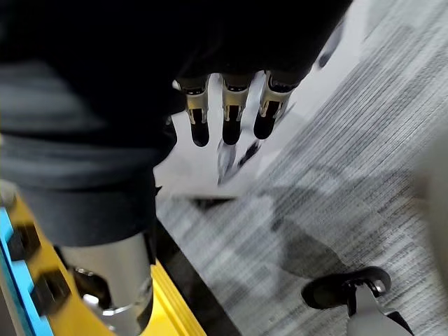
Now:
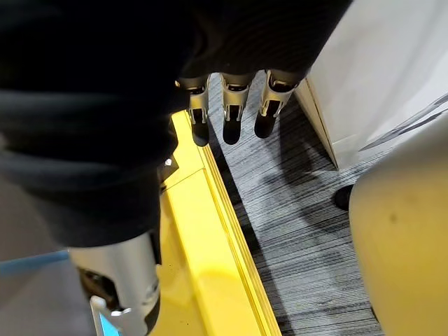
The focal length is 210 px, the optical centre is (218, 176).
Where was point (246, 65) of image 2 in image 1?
on the gripper
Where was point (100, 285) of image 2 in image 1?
on the gripper
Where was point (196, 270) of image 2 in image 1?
out of view
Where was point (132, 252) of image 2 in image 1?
on the gripper
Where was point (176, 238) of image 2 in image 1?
hidden
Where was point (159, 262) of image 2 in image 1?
on the gripper
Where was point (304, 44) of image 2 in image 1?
on the gripper
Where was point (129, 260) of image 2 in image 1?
on the gripper
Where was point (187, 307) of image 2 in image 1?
out of view
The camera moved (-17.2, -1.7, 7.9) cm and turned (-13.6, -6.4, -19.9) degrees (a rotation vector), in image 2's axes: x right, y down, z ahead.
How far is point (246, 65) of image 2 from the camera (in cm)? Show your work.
Match in image 1: it moves with the camera, so can't triangulate
Estimated depth ~ 6.5 cm
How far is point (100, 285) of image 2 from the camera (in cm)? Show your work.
Match in image 1: it moves with the camera, so can't triangulate
Estimated depth ~ 6.8 cm
